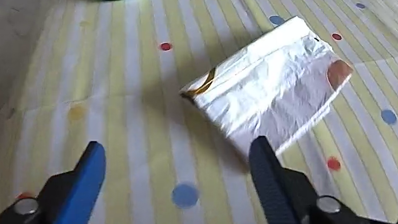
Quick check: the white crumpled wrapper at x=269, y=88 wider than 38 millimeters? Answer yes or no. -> Yes.
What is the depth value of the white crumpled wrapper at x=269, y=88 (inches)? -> 7.7 inches.
